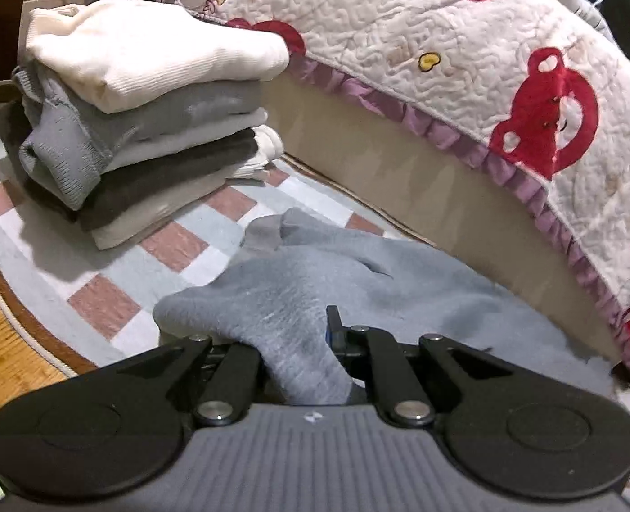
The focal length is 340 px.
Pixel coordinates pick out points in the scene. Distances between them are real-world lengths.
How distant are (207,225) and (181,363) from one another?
1.148ft

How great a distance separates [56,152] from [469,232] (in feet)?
2.07

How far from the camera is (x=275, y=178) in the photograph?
0.55 meters

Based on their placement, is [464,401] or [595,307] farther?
[595,307]

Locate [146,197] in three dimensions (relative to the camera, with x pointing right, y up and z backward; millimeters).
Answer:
(-184, 62, -329)

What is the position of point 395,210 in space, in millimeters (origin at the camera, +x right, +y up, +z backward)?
(154, 88, -629)

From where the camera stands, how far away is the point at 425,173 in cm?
57.2

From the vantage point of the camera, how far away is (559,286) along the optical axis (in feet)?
1.80

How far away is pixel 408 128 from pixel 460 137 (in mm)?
92

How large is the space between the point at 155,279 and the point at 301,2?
1.736 feet

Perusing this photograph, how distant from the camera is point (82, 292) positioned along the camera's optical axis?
272 mm

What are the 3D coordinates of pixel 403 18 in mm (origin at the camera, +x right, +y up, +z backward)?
(147, 387, -435)

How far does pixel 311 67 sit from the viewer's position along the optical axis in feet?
1.79

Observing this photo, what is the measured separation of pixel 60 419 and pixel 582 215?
66.1 centimetres

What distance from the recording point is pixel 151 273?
325 mm

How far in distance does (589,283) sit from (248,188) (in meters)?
0.67

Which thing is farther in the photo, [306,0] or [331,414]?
[306,0]

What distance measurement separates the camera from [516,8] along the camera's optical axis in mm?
355

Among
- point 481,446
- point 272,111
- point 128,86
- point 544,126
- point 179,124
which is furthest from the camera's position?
point 272,111

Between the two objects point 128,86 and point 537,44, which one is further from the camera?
point 537,44

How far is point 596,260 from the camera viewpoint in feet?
1.51

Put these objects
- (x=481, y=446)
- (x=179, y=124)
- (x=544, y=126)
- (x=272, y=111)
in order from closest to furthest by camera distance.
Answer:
(x=481, y=446), (x=179, y=124), (x=544, y=126), (x=272, y=111)

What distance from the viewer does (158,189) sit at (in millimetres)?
343
